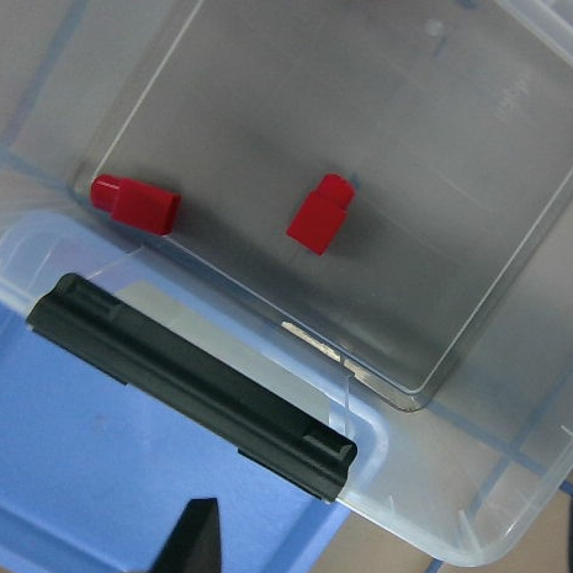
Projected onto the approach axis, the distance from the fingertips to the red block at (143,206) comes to 26 cm.
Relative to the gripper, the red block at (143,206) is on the left.
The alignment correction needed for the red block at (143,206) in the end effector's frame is 16 cm left and 10 cm up.
